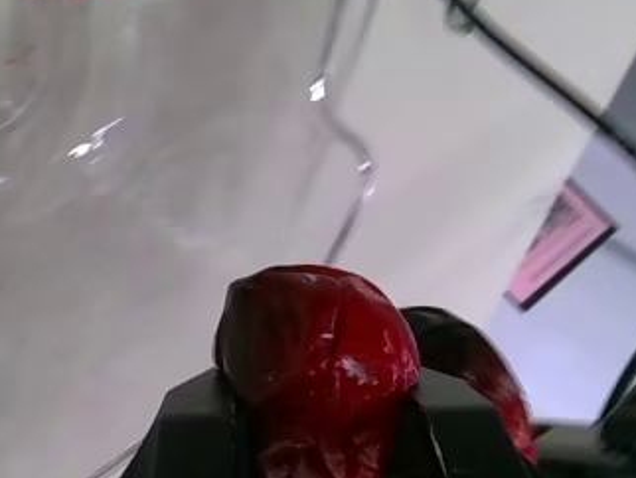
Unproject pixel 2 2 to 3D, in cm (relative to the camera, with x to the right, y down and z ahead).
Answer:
(-6.4, -4.8, 15.7)

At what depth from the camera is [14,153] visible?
7.08 inches

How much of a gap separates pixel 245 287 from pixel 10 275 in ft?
0.442

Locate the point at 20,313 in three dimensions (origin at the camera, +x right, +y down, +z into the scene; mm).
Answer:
(-83, 21, 209)

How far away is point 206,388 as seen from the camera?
0.085 m

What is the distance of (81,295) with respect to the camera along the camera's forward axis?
0.228m

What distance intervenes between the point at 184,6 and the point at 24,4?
4.9 cm

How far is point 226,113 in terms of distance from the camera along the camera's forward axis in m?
0.239

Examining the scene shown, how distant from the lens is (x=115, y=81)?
0.640 feet

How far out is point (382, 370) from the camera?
0.083 metres

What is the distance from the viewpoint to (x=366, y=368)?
82 millimetres

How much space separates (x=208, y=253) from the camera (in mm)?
273

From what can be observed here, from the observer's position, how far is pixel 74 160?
197mm

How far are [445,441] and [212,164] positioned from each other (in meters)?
0.184

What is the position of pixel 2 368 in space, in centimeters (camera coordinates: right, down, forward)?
(-9.1, 3.7, 21.4)
